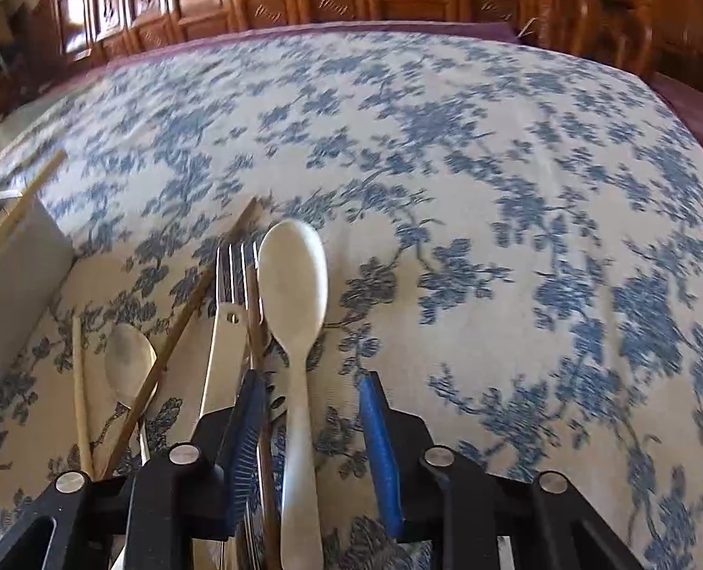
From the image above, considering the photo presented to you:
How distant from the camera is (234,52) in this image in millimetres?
476

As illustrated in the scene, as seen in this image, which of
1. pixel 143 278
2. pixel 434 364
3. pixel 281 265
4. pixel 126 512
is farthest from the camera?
pixel 143 278

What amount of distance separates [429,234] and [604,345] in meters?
0.11

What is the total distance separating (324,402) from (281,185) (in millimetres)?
150

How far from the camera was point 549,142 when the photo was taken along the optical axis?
25.9 centimetres

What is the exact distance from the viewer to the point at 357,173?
0.24 meters

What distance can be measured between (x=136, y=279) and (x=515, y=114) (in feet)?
1.05

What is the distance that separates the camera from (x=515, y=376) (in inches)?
5.85

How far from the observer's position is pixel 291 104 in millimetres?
321

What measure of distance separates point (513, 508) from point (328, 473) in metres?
0.08

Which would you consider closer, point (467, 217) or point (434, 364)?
point (434, 364)

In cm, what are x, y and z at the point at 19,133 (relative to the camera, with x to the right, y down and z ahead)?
(-61.2, -29.5, 47.1)

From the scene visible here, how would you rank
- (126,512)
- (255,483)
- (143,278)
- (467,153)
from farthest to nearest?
(467,153) → (143,278) → (255,483) → (126,512)

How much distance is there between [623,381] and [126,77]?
0.75 meters

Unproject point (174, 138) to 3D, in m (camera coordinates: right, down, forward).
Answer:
(-0.162, -0.138, 0.309)

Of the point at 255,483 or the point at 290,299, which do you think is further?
the point at 290,299

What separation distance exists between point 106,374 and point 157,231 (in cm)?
10.4

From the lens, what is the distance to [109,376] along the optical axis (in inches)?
6.24

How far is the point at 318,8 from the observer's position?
0.96m

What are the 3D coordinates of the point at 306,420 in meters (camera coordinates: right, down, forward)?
(-0.017, 0.052, 0.139)

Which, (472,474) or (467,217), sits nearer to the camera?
(472,474)

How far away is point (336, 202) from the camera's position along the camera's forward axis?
22.5 cm

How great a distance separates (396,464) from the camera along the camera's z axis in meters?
0.08
